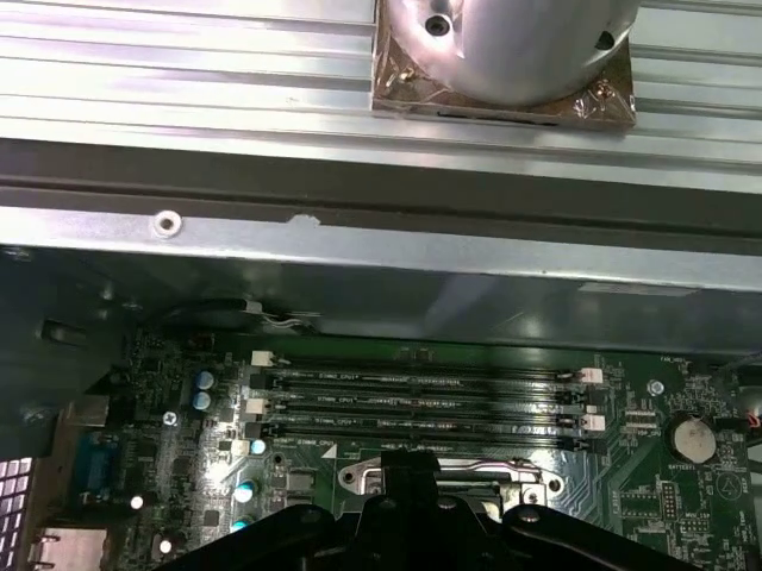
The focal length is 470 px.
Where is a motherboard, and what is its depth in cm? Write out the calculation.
Location: (231, 428)
Edges: (79, 452), (745, 452)
Size in pixels = 745 - 79 = 666 px
True size ≈ 30.9 cm
Depth = focal length * true size / size in pixels = 470 * 30.9 / 666 = 21.8 cm
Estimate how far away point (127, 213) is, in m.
0.080
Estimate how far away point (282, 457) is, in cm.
21.4
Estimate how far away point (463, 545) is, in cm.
9.7
